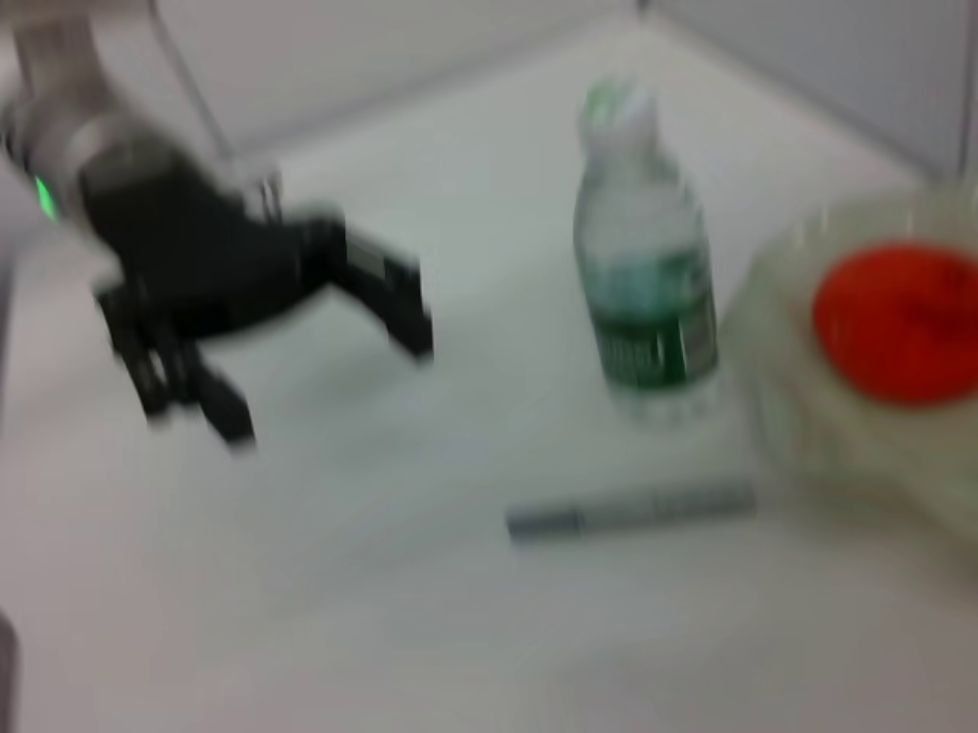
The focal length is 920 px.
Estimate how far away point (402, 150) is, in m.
0.79
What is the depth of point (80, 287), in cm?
73.7
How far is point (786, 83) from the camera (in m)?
0.69
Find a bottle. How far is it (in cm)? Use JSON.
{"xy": [639, 229], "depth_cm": 39.6}
